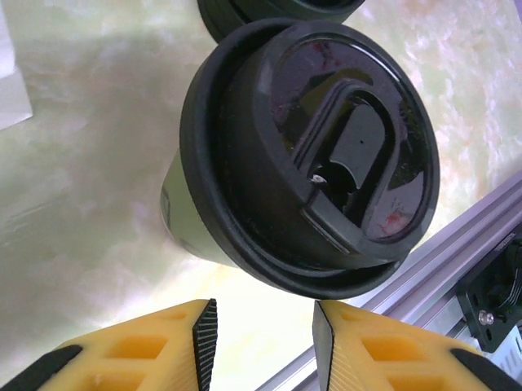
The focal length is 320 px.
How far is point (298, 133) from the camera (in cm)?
8.1
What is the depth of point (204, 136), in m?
0.078
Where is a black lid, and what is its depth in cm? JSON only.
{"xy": [311, 158], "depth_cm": 8.1}
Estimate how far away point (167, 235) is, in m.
0.181
